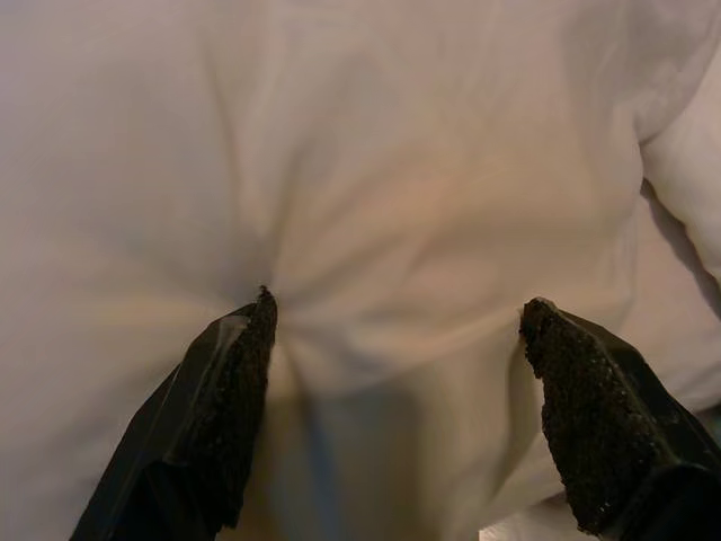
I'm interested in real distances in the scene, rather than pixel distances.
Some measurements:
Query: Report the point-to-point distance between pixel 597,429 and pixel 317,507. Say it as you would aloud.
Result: six centimetres
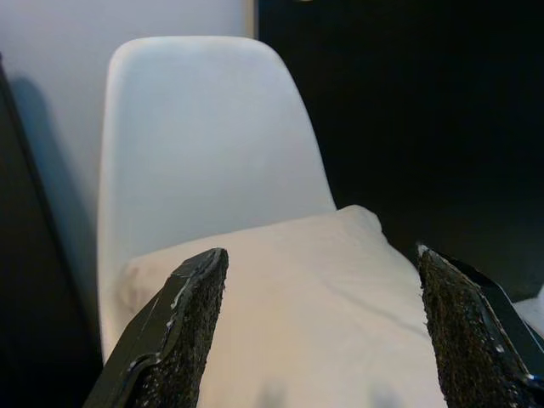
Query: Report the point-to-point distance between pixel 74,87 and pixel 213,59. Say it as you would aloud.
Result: twenty-four centimetres
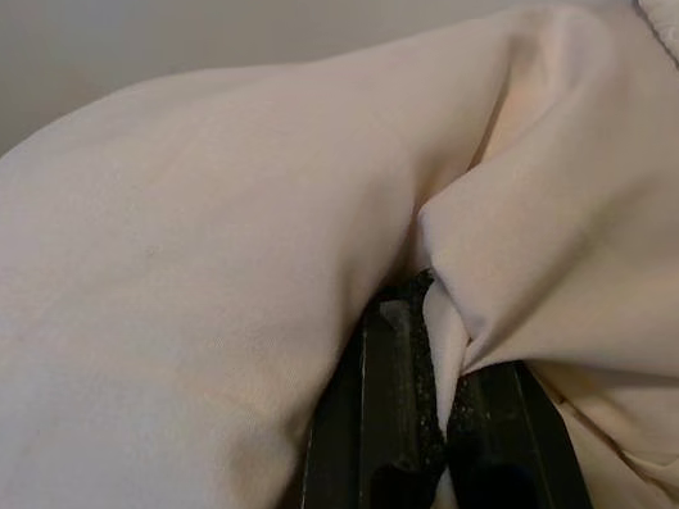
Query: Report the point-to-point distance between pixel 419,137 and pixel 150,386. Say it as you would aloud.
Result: six centimetres
